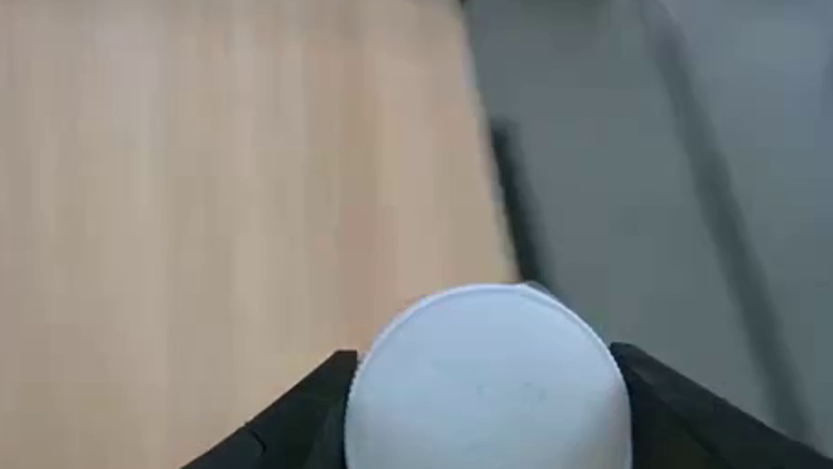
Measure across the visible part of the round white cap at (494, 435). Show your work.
Physical size ≈ 4.2 cm
Edges: (344, 435), (631, 435)
Size in pixels = 631 - 344 = 287 px
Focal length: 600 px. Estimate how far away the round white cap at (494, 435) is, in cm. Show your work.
Depth = focal length × physical size / size in pixels = 600 × 4.2 / 287 = 8.8 cm
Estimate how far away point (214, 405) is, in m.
0.193
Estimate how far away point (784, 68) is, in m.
1.997
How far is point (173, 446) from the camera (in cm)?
18.5
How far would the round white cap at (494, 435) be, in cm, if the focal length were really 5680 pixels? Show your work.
Depth = focal length × physical size / size in pixels = 5680 × 4.2 / 287 = 83.1 cm
